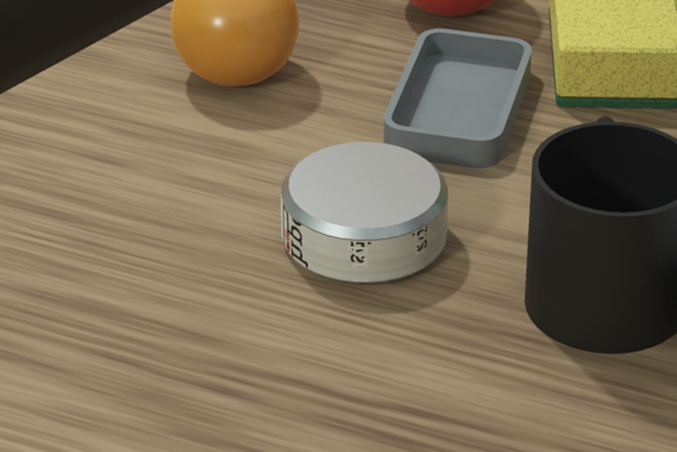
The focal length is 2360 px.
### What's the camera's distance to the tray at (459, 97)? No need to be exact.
132 cm

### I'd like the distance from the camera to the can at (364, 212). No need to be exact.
118 cm

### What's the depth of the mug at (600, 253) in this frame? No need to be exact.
111 cm

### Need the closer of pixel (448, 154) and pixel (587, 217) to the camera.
pixel (587, 217)

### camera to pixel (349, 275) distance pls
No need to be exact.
118 cm

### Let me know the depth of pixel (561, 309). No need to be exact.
114 cm

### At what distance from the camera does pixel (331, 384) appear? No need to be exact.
112 cm

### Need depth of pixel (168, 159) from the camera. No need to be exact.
128 cm

